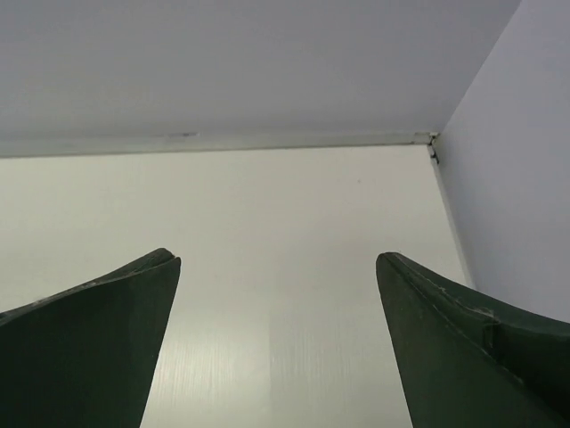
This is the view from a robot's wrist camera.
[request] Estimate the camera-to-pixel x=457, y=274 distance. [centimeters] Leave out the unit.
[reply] 54.2
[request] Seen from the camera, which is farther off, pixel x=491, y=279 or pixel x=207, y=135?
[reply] pixel x=207, y=135
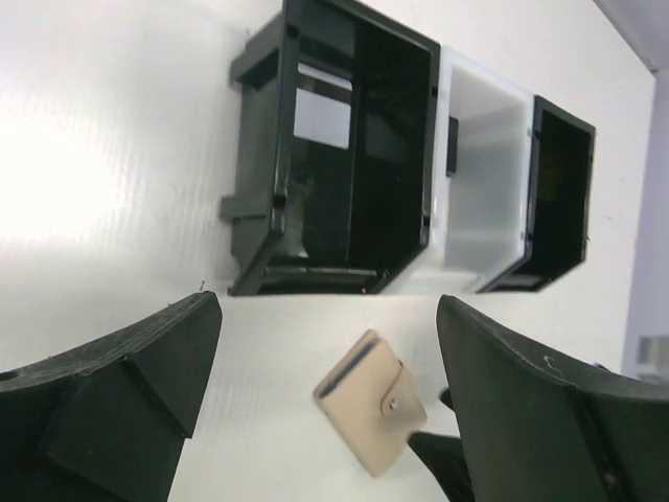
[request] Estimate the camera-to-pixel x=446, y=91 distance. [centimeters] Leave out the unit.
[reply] 28.3
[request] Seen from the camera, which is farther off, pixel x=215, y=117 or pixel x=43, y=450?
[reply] pixel x=215, y=117
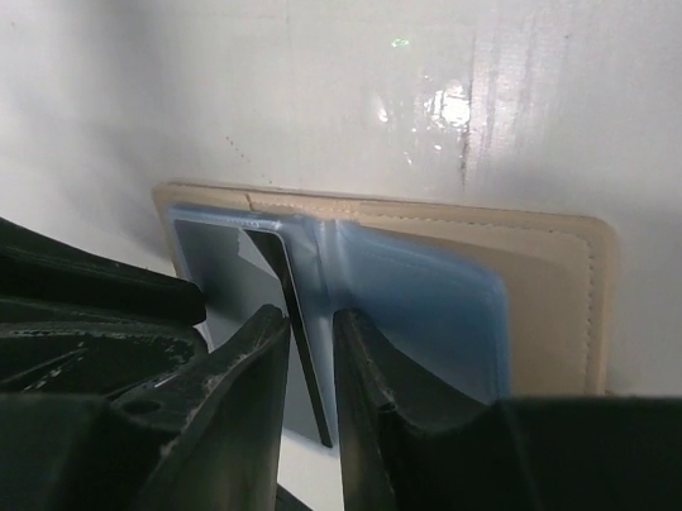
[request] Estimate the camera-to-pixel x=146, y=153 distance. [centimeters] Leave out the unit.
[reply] 18.9
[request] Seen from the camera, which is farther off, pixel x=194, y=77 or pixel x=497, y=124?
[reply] pixel x=194, y=77
